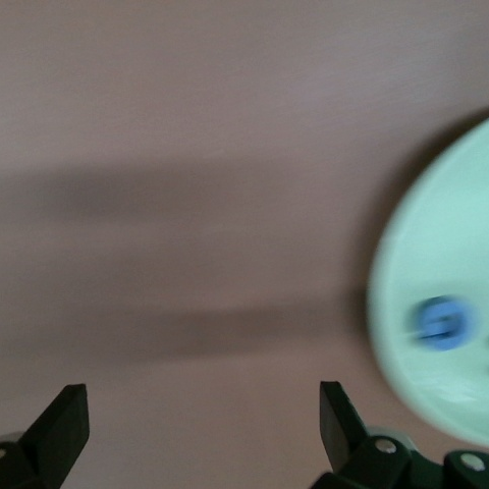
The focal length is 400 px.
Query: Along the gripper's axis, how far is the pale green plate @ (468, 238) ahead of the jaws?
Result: 0.057 m
